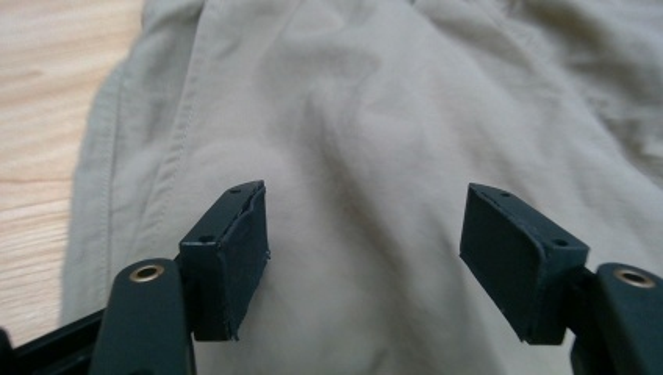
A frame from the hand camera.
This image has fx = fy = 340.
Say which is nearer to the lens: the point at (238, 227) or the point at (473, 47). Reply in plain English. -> The point at (238, 227) sits closer.
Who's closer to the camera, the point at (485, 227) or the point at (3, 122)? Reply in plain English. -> That's the point at (485, 227).
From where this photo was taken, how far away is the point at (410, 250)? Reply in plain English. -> The depth is 10.7 cm.
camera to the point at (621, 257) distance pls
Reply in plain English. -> Somewhere near 11.4 cm.
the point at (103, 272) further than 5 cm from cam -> yes
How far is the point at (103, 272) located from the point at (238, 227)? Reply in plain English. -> Best guess: 7.4 cm.
